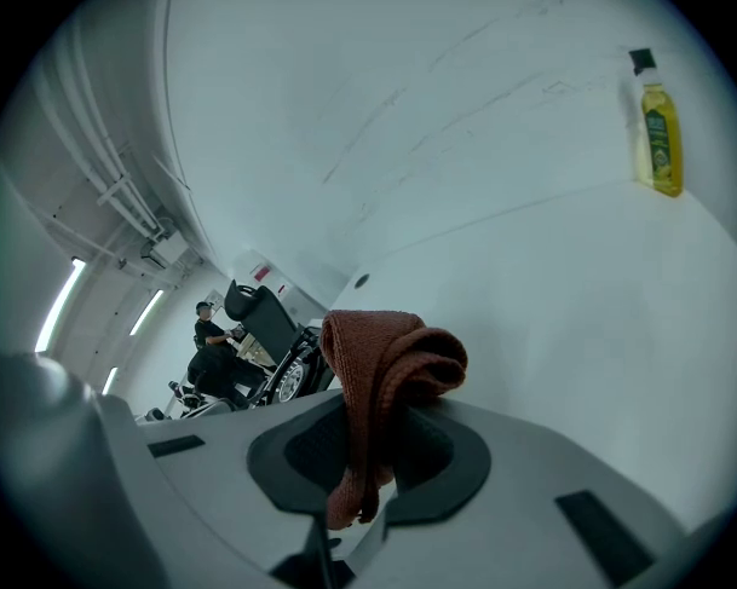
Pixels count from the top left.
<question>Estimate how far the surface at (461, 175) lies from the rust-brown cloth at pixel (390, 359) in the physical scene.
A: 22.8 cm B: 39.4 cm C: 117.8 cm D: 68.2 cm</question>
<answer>B</answer>
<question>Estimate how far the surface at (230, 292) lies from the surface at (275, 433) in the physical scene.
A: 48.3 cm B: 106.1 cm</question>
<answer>B</answer>
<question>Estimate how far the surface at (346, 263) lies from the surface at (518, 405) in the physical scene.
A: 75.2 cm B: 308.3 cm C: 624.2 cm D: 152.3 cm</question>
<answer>A</answer>
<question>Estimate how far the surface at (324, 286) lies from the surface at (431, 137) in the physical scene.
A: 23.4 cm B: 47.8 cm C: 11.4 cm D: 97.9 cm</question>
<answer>D</answer>
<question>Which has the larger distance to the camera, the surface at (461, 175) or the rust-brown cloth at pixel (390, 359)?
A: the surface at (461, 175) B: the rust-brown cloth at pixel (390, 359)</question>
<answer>A</answer>
